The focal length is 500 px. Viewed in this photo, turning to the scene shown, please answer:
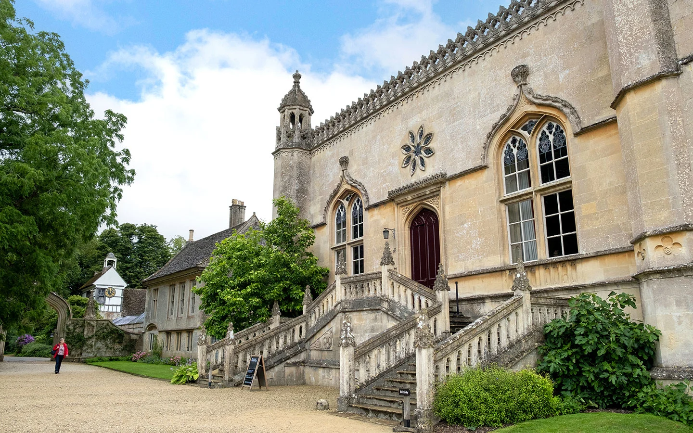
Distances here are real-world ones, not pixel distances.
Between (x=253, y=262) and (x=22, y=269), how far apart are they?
7.69 m

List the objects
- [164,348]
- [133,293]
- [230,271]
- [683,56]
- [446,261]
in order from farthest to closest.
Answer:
[133,293]
[164,348]
[230,271]
[446,261]
[683,56]

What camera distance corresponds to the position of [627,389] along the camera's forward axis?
29.3ft

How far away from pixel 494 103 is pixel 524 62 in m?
1.32

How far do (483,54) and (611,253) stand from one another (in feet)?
23.6

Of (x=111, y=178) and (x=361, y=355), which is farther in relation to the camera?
(x=111, y=178)

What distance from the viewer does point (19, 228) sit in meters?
15.0

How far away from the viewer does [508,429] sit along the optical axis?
7840 millimetres

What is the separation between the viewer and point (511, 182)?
1381 cm

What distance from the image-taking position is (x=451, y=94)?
52.4ft

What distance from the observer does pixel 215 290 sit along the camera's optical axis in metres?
18.6

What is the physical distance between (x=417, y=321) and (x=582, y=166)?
573cm

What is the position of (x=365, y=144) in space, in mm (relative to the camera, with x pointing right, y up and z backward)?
(738, 2812, -19438)

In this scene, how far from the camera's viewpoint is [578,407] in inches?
353

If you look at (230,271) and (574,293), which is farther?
(230,271)

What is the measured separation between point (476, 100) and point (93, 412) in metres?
12.7

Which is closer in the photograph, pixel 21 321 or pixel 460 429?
pixel 460 429

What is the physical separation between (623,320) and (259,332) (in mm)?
10972

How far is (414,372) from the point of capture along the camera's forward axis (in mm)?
10570

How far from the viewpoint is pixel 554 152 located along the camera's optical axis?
1285 centimetres

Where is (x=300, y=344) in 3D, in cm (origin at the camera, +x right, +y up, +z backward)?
(-146, -408, -1595)

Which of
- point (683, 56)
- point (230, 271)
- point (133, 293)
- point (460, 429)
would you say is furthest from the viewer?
point (133, 293)

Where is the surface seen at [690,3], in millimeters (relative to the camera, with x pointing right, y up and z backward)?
(6862, 4250, -9992)
